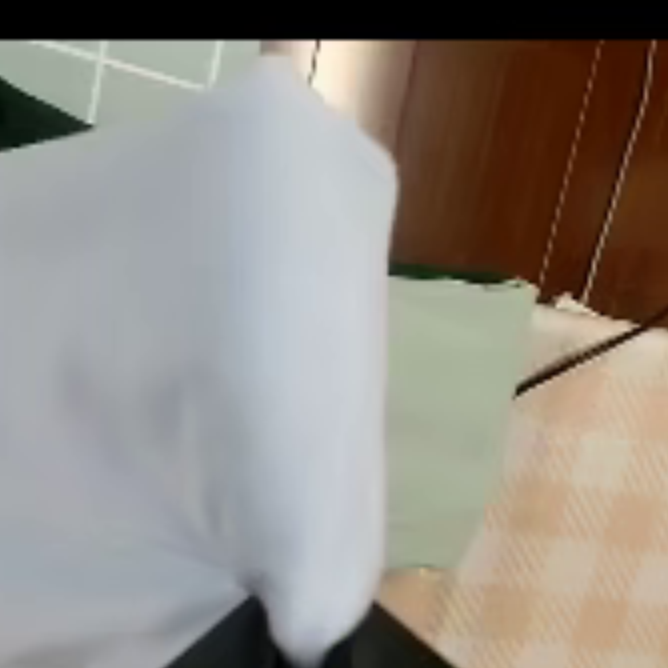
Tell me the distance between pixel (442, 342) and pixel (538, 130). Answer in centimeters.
That's roughly 75.5 cm.
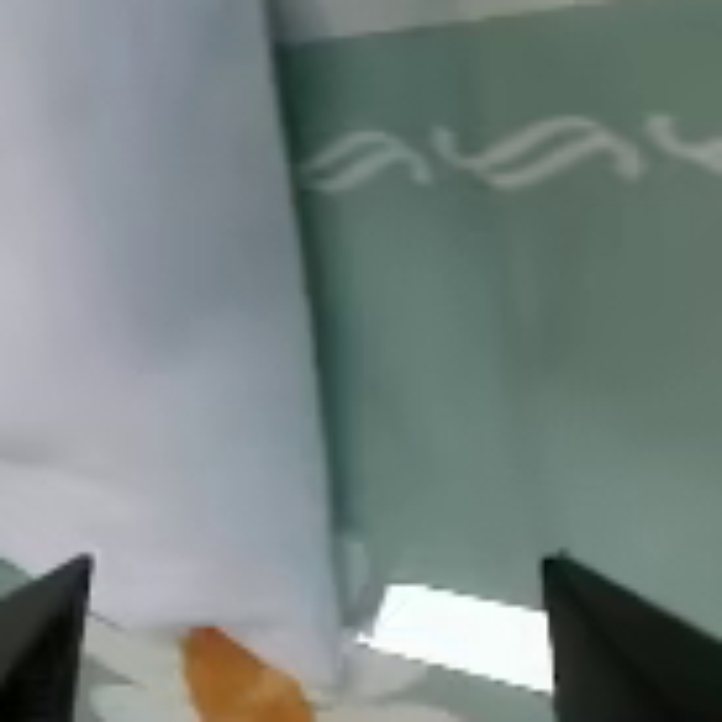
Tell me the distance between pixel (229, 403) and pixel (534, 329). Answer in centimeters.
That's roughly 6.5 cm.
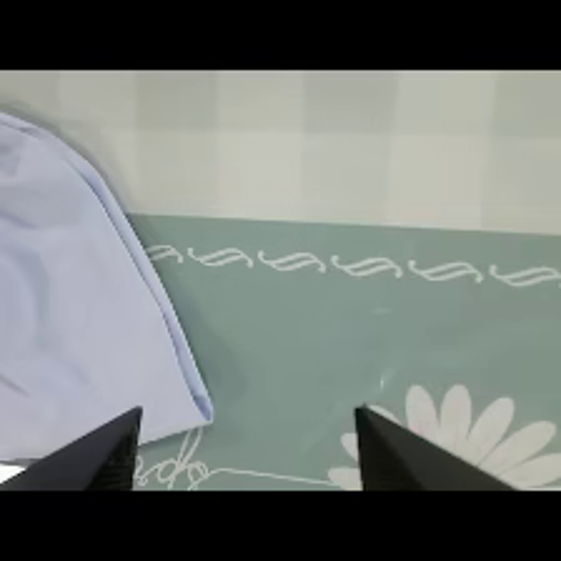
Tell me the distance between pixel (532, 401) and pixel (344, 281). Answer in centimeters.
That's roughly 10.5 cm.
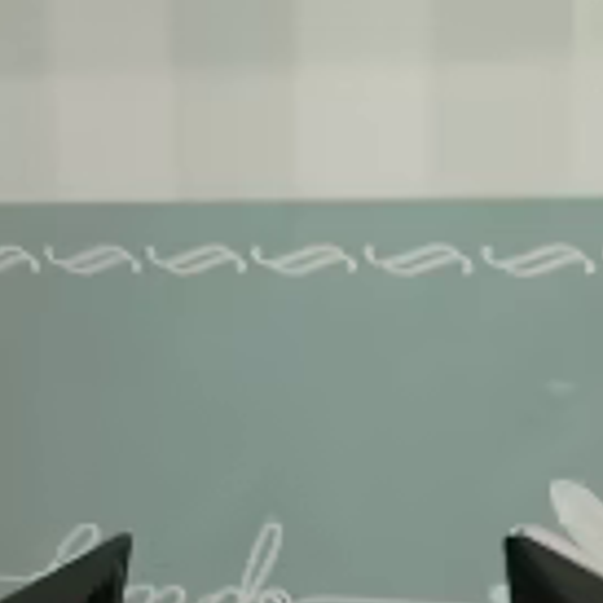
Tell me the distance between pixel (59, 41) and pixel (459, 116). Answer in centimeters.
That's roughly 12.8 cm.
